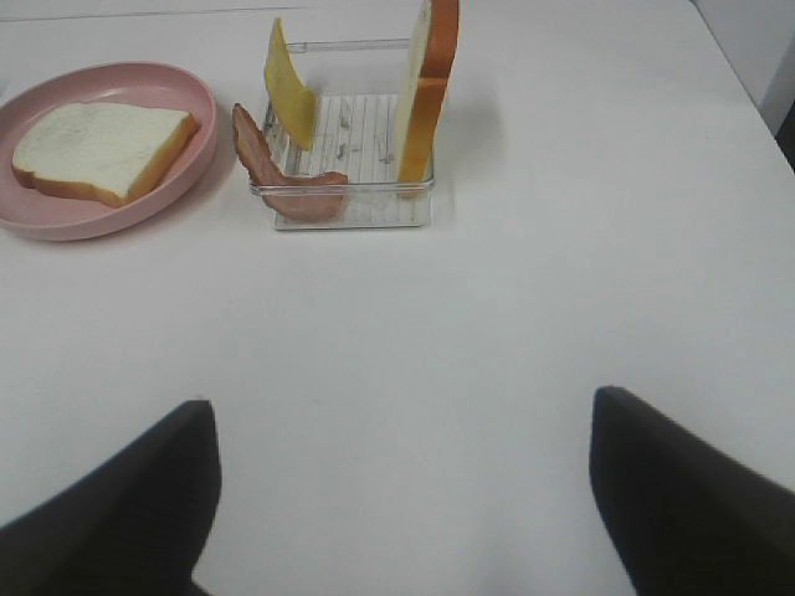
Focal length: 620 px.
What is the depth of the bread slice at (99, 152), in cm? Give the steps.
Real size ≈ 13.0 cm
Edges: (18, 144), (173, 161)
Apparent size = sqrt((173 - 18)^2 + (161 - 144)^2) = 156 px
Depth = focal length * real size / apparent size = 620 * 13.0 / 156 = 51.7 cm
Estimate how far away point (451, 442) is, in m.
0.361
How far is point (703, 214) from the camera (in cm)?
46.4
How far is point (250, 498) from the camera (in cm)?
34.8
